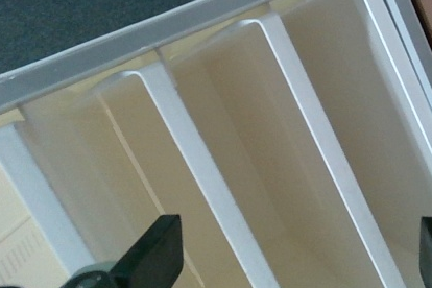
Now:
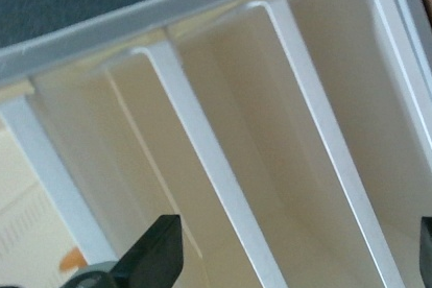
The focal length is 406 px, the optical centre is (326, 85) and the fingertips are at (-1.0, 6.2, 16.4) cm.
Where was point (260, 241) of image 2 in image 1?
[262, 266]
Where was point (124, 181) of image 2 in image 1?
[122, 210]
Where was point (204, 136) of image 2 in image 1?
[200, 159]
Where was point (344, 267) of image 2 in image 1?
out of view
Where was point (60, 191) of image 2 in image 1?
[52, 223]
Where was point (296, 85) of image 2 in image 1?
[293, 101]
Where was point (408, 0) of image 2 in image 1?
[402, 11]
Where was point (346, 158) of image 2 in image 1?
[348, 173]
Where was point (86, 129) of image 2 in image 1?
[80, 158]
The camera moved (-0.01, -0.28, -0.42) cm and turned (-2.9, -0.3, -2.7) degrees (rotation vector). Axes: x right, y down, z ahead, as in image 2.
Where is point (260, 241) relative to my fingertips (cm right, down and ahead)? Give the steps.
Same point in image 1: (262, 266)
Lens distortion: small
Corrected for the turn = (262, 266) rotated by (2.9, 0.3, 2.7) degrees = (258, 239)
Parallax in x = 258 − 260 = -2 px, too small to triangulate
Estimated depth ≈ 22.0 cm
Right of the camera = (x − centre x) × depth / focal length = (260 − 326) × 22.0 / 406 = -3.6 cm
Down from the camera = (y − centre y) × depth / focal length = (241 − 85) × 22.0 / 406 = 8.5 cm
From the fingertips = (right, down, depth) − fingertips = (-3.6, 8.5, 22.0) − (-1.0, 6.2, 16.4) = (-2.6, 2.3, 5.6) cm
If I closed now, would that point be between the fingertips? no
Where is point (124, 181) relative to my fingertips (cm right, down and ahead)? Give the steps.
Same point in image 1: (122, 210)
Lens distortion: small
Corrected for the turn = (122, 210) rotated by (2.9, 0.3, 2.7) degrees = (122, 178)
Parallax in y = 178 − 181 = -3 px, too small to triangulate
Estimated depth ≈ 28.7 cm
Right of the camera = (x − centre x) × depth / focal length = (124 − 326) × 28.7 / 406 = -14.3 cm
Down from the camera = (y − centre y) × depth / focal length = (181 − 85) × 28.7 / 406 = 6.8 cm
From the fingertips = (right, down, depth) − fingertips = (-14.3, 6.8, 28.7) − (-1.0, 6.2, 16.4) = (-13.3, 0.6, 12.3) cm
If I closed now, would that point be between the fingertips? no
